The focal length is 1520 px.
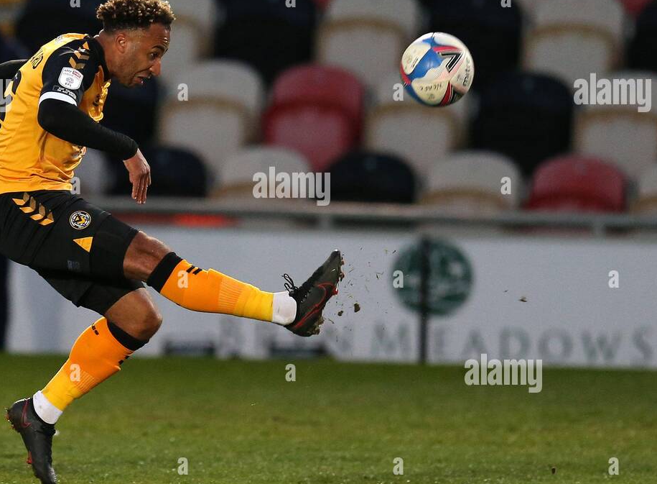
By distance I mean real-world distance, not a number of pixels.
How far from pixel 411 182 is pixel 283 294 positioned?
5435 mm

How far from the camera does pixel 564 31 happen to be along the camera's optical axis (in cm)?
1218

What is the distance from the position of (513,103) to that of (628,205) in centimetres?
115

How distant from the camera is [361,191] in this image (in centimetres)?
1096

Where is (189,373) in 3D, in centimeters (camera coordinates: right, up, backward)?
(-88, -83, -960)

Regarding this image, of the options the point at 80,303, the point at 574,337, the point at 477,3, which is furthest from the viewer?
the point at 477,3

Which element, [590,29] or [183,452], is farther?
[590,29]

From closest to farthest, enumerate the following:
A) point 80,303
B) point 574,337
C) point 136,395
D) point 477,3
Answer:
point 80,303 < point 136,395 < point 574,337 < point 477,3

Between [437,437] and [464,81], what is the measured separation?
1663 mm

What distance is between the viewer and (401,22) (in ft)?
40.5

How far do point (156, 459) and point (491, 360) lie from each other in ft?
13.7

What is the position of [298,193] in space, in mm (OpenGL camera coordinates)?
(-217, 352, -10963)

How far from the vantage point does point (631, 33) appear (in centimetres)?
1245

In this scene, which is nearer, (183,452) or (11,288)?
(183,452)

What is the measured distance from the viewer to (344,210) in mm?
10230

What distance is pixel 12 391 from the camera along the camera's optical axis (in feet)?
27.8

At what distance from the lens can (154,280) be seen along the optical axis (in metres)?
5.66

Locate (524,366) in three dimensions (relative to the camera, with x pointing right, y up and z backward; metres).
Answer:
(1.29, -0.82, -10.06)

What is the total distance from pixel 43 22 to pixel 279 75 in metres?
1.96

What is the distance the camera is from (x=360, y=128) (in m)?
12.1

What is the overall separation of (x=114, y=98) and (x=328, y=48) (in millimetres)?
1925

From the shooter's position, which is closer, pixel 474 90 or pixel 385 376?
pixel 385 376

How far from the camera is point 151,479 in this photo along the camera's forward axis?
5.78 meters
